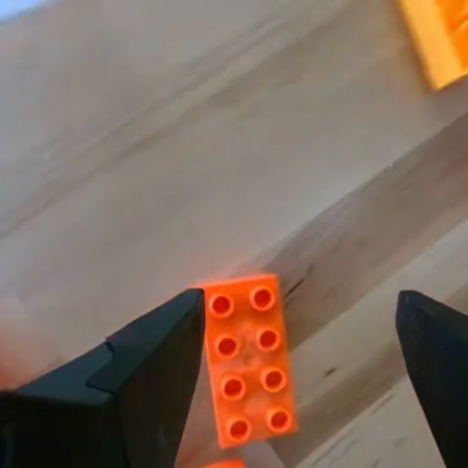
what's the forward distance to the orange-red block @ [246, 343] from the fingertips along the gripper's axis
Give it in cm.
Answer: 4.3 cm
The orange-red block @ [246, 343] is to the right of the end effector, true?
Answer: Nope
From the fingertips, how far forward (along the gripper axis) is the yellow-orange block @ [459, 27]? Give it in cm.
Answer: 11.1 cm
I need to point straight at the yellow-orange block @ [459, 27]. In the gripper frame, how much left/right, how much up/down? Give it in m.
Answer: 0.074 m right; 0.080 m up
